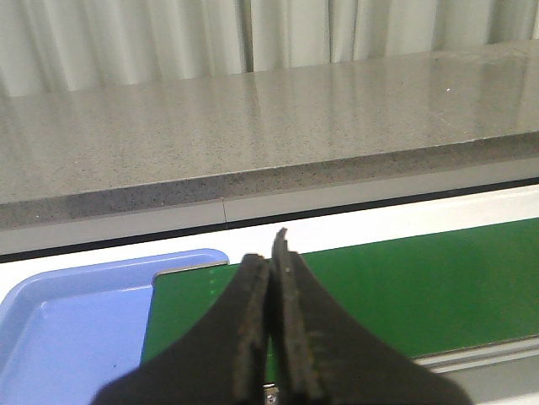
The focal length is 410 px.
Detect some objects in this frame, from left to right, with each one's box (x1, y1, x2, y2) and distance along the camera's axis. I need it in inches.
1. blue plastic tray: [0, 250, 227, 405]; 18.2 in
2. green board: [142, 219, 539, 361]; 14.7 in

